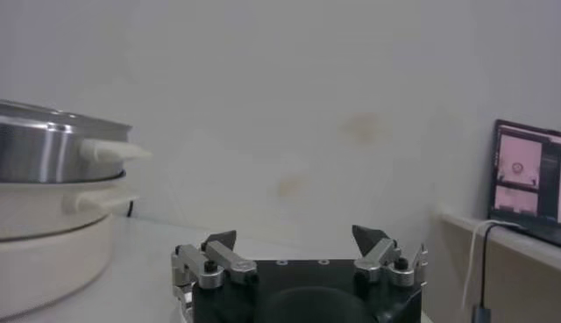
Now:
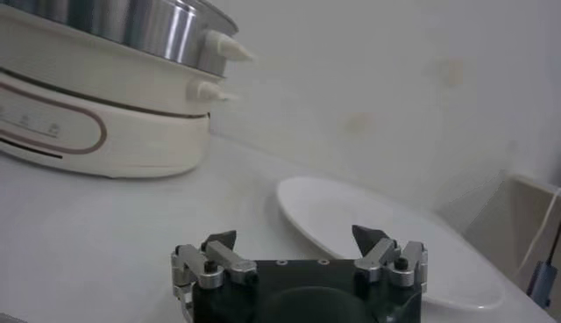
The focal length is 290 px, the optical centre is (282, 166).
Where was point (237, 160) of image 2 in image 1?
[159, 250]
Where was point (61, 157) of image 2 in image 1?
out of view
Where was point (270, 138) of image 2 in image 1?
[201, 215]
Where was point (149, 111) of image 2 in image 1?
[15, 238]
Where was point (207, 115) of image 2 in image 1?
[106, 216]
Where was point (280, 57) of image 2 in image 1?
[200, 134]
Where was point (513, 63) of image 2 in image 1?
[415, 115]
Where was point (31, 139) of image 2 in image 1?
out of view
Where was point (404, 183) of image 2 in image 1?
[343, 240]
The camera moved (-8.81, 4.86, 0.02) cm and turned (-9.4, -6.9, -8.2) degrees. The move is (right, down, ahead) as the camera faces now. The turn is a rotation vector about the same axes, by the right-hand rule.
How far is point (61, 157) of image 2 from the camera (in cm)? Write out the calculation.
Same point in image 1: out of view, so can't triangulate
Estimated depth ≈ 29.9 cm
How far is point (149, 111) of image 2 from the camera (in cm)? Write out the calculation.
Same point in image 1: (15, 238)
Lens distortion: small
With the camera's turn undone = (15, 238) rotated by (9.4, 6.9, 8.2) degrees = (73, 153)
Parallax in x = 73 - 149 = -76 px
Pixels from centre = 73 - 282 = -209 px
Depth = (focal length * move right - pixels from centre * move ahead) / parallax = (290 * (-8.81) - (-209) * 0.02) / (-76) = (-2554.9 - (-4.18)) / (-76) = -2550.72 / (-76) = 33.6 cm
